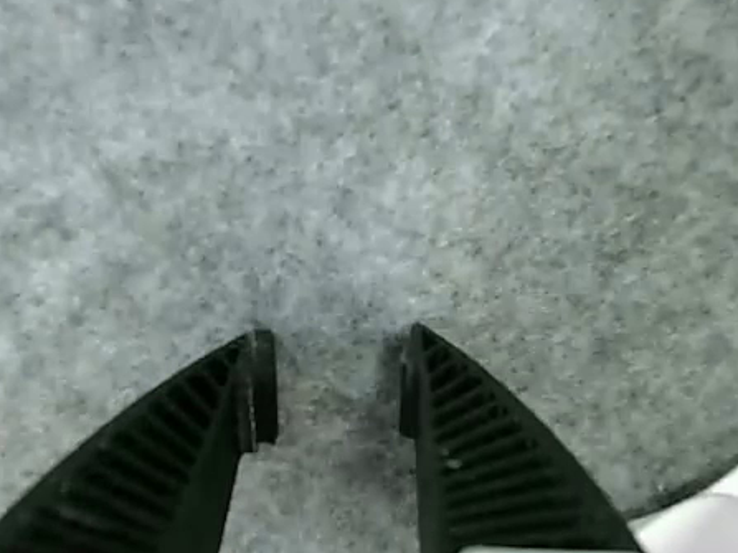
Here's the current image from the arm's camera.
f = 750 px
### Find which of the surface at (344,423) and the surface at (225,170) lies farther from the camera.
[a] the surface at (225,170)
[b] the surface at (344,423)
b

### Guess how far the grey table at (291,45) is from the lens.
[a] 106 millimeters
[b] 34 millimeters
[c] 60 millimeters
a

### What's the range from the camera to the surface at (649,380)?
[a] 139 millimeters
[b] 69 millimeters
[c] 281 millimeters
a

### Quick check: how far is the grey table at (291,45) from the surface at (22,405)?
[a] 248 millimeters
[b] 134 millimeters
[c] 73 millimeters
c

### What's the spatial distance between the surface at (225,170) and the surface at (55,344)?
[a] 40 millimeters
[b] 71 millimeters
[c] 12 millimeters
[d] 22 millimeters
a

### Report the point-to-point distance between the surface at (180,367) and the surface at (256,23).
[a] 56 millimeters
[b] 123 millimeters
a

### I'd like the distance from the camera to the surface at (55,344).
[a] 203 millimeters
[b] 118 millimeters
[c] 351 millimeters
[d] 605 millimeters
b

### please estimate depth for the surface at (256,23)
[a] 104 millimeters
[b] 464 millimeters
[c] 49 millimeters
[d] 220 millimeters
a

